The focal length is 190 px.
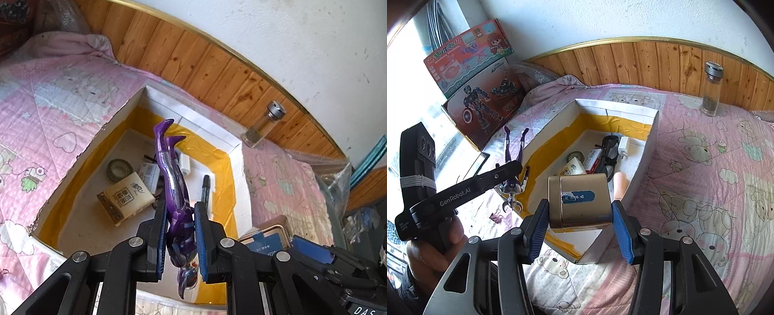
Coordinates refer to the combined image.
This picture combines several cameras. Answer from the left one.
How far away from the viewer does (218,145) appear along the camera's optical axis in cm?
38.2

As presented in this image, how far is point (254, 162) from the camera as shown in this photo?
60.2cm

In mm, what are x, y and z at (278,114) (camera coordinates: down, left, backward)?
(-142, -285, -563)

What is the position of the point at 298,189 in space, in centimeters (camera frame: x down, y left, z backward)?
(13.3, -44.4, -67.7)

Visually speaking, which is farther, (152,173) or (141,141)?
(141,141)

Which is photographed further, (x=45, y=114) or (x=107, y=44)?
(x=107, y=44)

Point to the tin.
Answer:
(269,239)

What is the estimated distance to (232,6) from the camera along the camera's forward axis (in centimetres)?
43.7

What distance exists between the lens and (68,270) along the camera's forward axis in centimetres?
5.1

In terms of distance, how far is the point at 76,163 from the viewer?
0.523 ft

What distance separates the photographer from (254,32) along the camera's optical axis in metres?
0.495

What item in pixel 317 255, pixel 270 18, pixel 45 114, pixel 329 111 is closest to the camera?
pixel 317 255

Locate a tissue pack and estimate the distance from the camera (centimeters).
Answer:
(125,199), 25.2 centimeters

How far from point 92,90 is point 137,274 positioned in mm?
477

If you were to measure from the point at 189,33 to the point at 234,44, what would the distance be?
154 millimetres

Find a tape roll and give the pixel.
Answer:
(119, 168)

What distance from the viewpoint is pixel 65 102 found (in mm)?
337

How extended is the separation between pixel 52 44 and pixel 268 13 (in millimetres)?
705

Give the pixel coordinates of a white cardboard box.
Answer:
(133, 103)

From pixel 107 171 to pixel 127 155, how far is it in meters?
0.064

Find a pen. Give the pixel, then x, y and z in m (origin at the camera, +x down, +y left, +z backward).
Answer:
[206,187], at (0.065, -0.027, -0.390)

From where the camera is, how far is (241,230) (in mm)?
241
